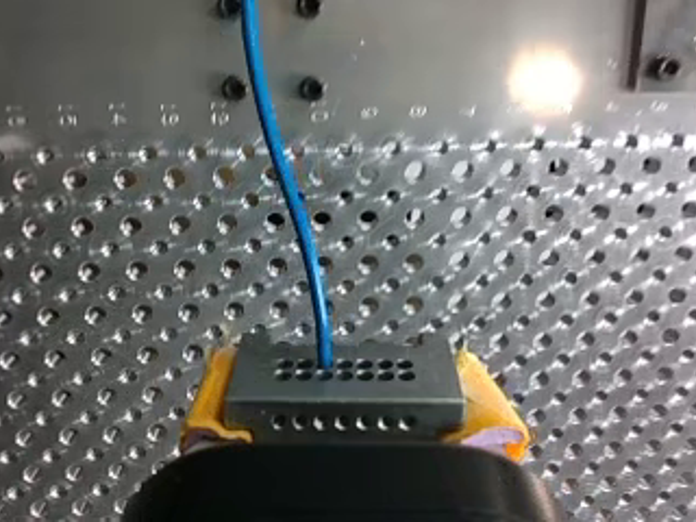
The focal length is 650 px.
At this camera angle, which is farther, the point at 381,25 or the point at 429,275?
the point at 429,275

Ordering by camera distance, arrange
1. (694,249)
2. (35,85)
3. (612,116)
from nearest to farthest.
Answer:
(35,85) → (612,116) → (694,249)

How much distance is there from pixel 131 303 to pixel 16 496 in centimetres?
11.7

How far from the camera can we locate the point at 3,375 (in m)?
0.29

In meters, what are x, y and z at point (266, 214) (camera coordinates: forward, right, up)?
(0.277, -0.035, 0.020)

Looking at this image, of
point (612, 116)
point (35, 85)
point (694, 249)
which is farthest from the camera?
point (694, 249)

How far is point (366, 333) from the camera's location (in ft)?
0.98

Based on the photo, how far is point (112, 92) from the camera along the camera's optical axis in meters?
0.26

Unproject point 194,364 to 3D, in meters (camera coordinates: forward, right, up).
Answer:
(0.295, -0.070, -0.047)

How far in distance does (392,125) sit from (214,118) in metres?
0.07

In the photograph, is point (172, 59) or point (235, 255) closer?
point (172, 59)

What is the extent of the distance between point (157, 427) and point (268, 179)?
129 mm

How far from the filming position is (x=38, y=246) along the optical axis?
0.27 meters

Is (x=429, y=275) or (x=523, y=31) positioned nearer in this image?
(x=523, y=31)

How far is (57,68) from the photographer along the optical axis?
25.4 centimetres

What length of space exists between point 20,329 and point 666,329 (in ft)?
0.96

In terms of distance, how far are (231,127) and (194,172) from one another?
24mm

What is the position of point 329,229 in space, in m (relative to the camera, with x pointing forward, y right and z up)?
(0.281, -0.008, 0.014)

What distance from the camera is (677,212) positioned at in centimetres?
29.0

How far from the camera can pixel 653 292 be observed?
0.30m

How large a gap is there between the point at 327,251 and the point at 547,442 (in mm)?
146

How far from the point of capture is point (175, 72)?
0.26 m

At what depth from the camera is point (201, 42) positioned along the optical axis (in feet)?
0.84
